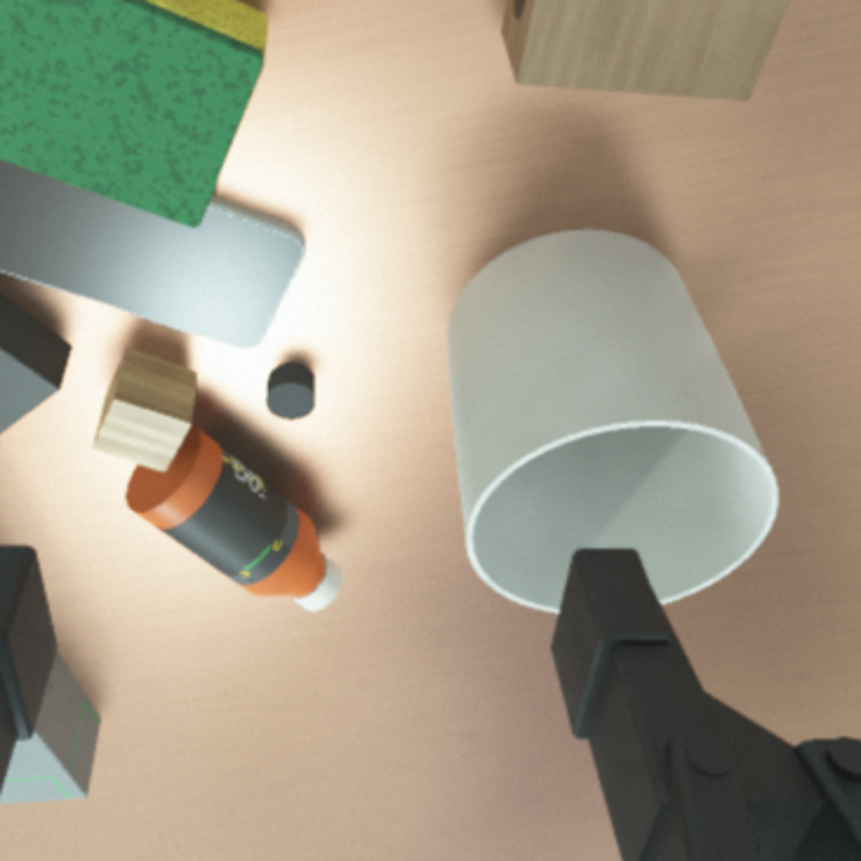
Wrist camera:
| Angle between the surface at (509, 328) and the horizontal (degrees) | 89 |
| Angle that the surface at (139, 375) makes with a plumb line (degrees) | 0 |
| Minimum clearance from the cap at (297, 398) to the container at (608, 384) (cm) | 6.3 |
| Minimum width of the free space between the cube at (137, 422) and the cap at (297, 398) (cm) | 3.3 |
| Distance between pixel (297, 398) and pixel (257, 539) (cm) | 7.7 |
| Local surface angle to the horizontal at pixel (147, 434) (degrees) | 0 |
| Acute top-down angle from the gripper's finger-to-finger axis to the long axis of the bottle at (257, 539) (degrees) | 51 |
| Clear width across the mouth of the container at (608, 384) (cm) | 11.0 |
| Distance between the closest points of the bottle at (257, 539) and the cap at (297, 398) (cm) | 3.4 |
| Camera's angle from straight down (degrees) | 46 |
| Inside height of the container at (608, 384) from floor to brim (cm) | 11.4 |
